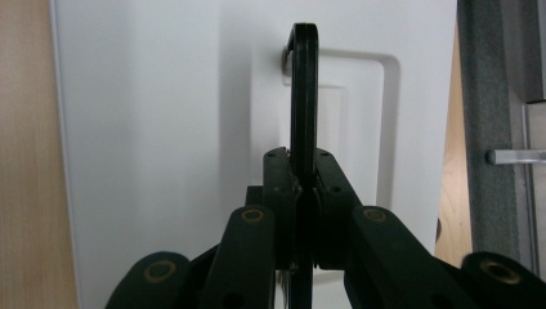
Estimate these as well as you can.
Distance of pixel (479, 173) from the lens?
It's roughly 137.9cm from the lens.
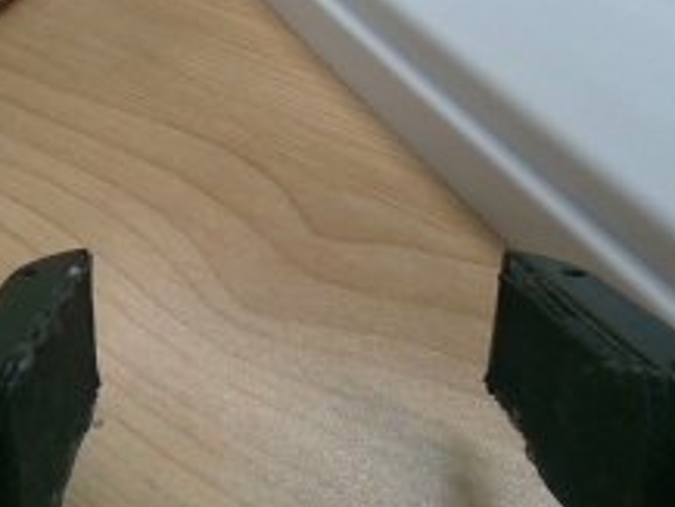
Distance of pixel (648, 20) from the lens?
It's roughly 15.5cm from the lens.
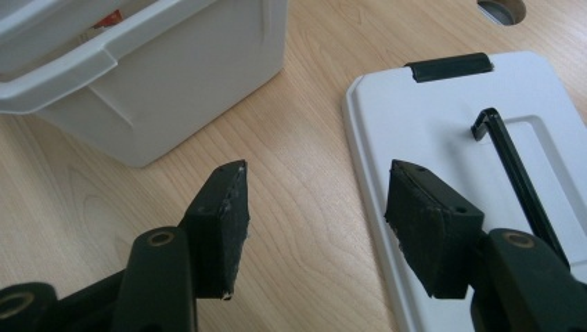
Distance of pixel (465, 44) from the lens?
It's roughly 29.0cm from the lens.
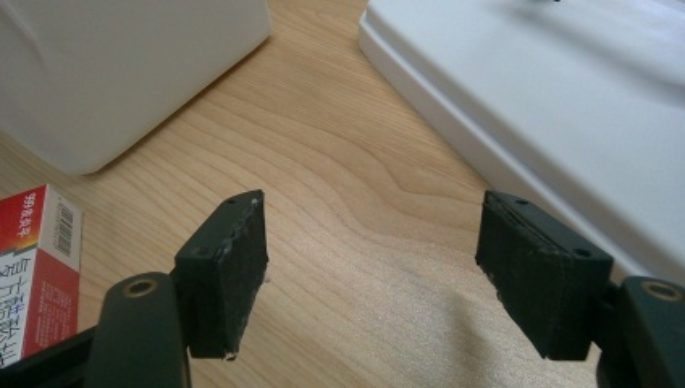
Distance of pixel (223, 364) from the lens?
It's roughly 12.1cm from the lens.
